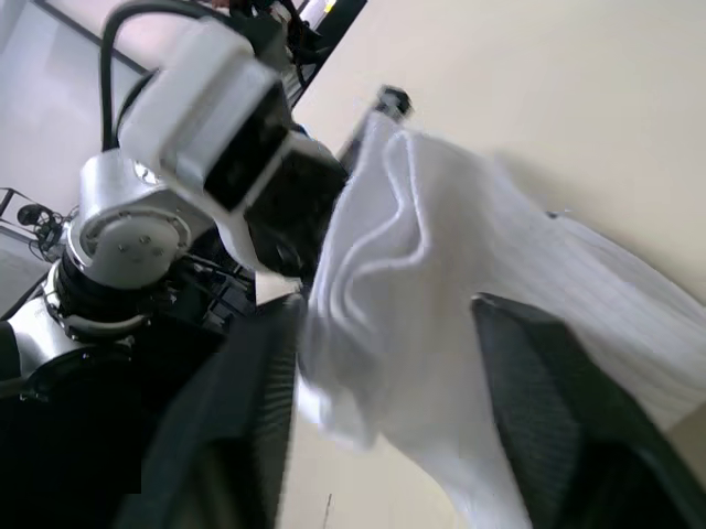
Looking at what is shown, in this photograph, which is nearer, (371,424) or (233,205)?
(371,424)

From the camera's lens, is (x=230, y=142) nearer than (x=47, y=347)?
Yes

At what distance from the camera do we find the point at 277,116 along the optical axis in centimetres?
13.5

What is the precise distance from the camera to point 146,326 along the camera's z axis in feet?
1.04

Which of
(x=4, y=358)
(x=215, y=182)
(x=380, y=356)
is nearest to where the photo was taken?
(x=380, y=356)

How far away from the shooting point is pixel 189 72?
0.402 feet

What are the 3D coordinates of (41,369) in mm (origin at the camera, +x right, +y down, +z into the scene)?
(-201, 70, 273)

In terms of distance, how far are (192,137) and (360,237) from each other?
64mm

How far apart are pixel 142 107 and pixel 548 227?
0.13 meters

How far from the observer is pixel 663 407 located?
0.340 feet

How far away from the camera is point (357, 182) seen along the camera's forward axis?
0.364 feet

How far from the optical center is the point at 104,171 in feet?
0.74

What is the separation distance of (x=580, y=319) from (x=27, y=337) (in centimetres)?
32.4

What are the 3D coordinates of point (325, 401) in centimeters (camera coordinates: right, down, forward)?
(-0.6, 3.1, 9.5)

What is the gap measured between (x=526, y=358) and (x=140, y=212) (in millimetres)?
208

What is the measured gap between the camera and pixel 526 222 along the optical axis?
129 millimetres

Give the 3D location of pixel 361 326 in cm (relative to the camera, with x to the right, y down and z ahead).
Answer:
(0.2, 1.4, 9.5)

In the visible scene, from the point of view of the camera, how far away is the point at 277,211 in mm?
161

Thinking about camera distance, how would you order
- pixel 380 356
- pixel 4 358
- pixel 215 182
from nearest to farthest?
1. pixel 380 356
2. pixel 215 182
3. pixel 4 358

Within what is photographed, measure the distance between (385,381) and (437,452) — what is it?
2.9cm

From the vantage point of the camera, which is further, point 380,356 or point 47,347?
point 47,347

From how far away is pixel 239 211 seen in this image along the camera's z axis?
153 mm

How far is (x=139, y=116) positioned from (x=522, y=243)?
0.389ft
